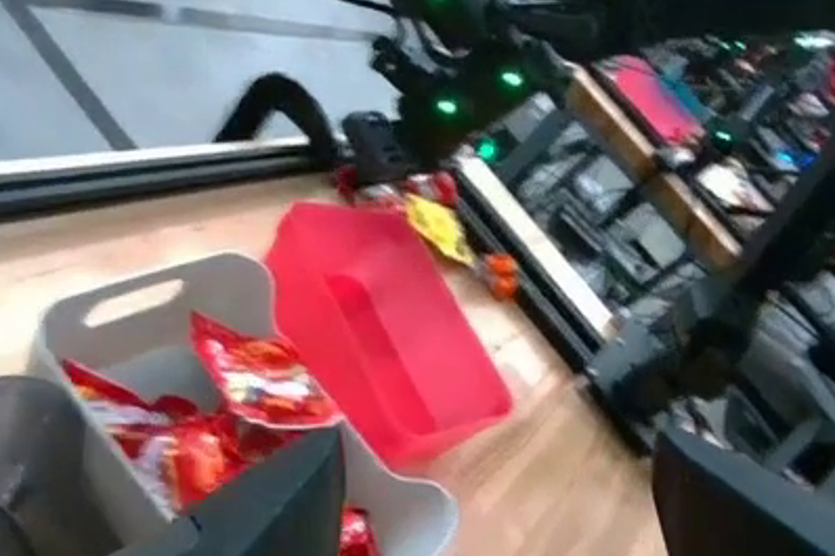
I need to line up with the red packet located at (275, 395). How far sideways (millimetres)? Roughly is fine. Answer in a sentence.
In the left-right direction, the red packet located at (275, 395) is displaced from the claw by 98 mm to the left.
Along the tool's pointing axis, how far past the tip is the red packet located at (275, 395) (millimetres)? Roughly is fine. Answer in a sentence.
Along the tool axis, the red packet located at (275, 395) sits beyond the tool tip by 225 mm.
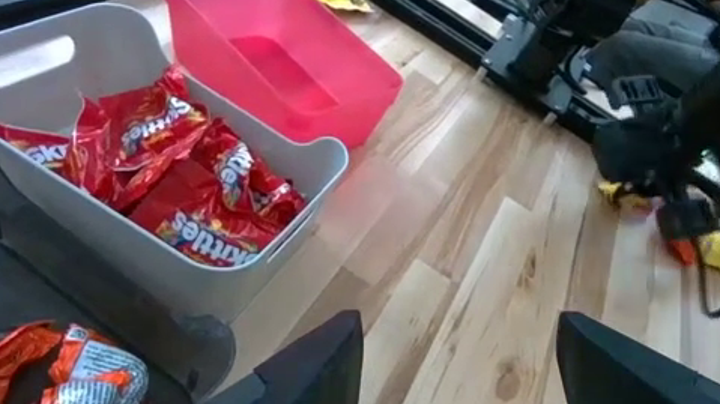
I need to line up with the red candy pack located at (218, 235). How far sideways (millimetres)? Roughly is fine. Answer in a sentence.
In the left-right direction, the red candy pack located at (218, 235) is displaced from the claw by 131 mm to the left.
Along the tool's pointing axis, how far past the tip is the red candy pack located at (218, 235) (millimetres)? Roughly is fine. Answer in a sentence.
Along the tool axis, the red candy pack located at (218, 235) sits beyond the tool tip by 177 mm.
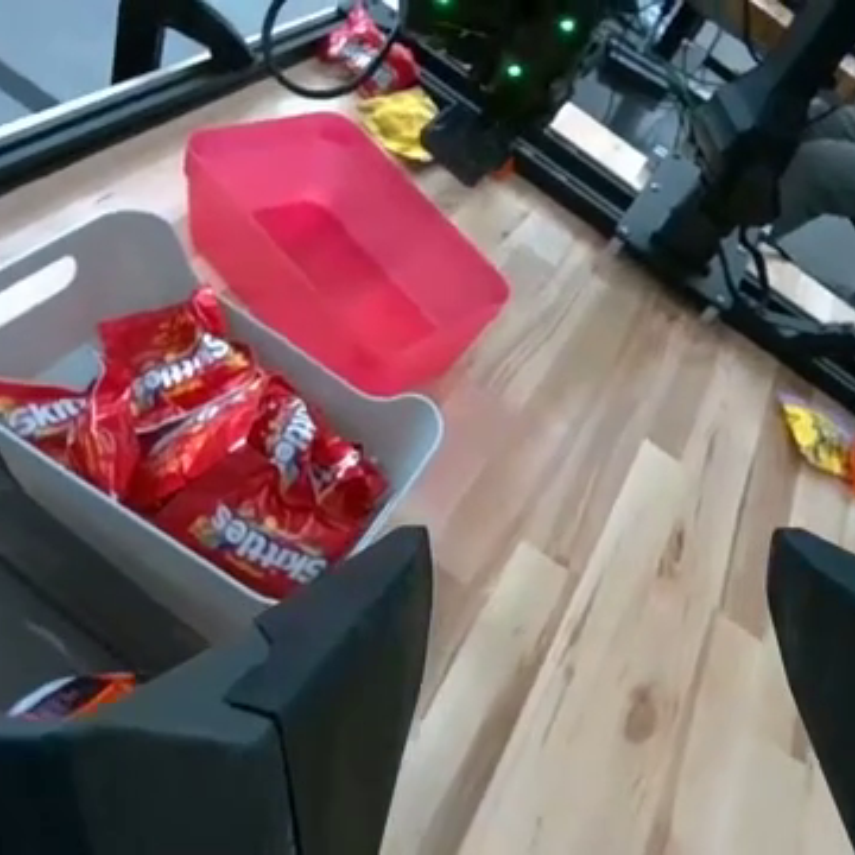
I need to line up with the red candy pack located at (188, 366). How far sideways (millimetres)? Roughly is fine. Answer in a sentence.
In the left-right direction, the red candy pack located at (188, 366) is displaced from the claw by 187 mm to the left.
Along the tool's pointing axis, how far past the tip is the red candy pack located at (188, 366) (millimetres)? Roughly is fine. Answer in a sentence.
Along the tool axis, the red candy pack located at (188, 366) sits beyond the tool tip by 275 mm.
